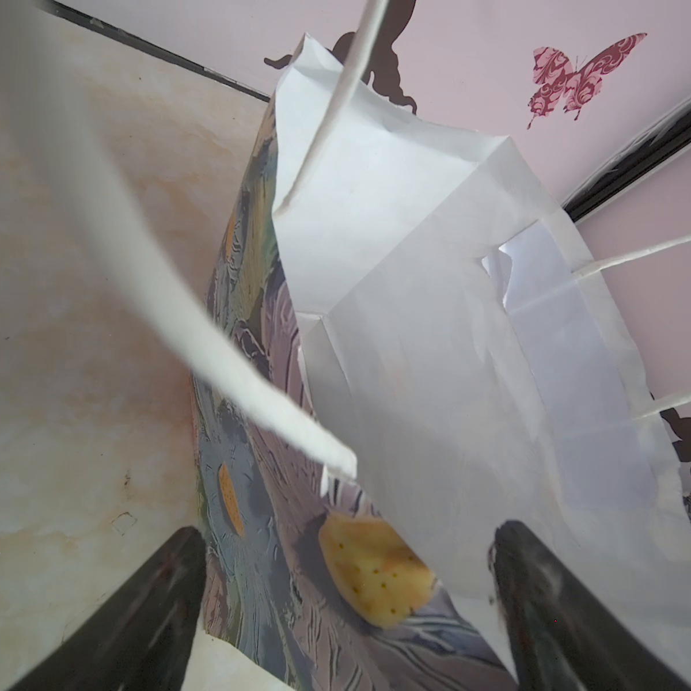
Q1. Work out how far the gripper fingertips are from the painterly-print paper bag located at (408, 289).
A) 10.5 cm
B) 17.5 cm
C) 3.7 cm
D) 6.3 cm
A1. B)

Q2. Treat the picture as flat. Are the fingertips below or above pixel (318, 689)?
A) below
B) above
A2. B)

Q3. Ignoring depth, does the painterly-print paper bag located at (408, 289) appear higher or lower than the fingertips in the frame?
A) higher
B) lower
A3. A)

